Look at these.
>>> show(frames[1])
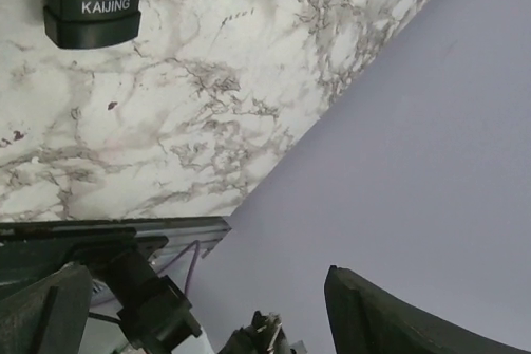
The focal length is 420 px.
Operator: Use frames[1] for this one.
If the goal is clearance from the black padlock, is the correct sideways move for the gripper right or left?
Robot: right
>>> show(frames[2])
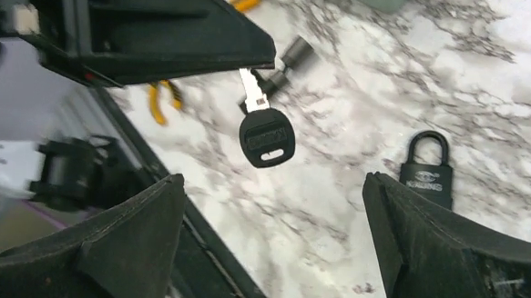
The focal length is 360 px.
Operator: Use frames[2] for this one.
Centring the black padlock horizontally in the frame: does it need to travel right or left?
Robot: left
